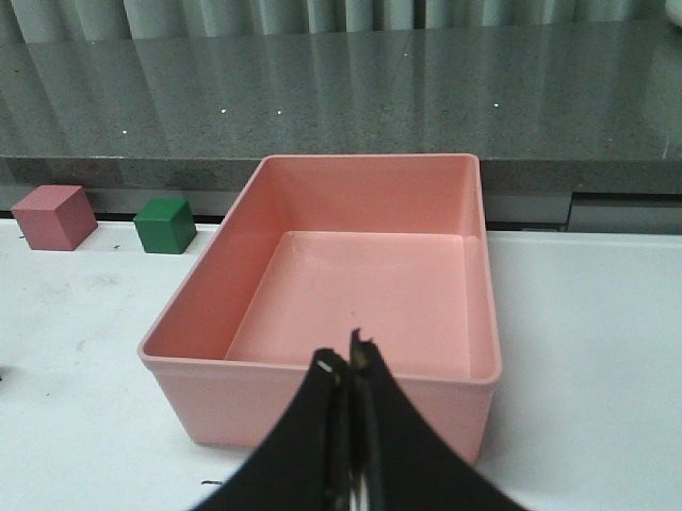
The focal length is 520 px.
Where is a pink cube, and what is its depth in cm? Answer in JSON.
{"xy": [55, 217], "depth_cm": 63.3}
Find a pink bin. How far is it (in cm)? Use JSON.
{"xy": [333, 245], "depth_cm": 61.8}
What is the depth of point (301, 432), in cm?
8.0
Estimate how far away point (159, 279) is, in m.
0.598
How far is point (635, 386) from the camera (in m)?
0.425
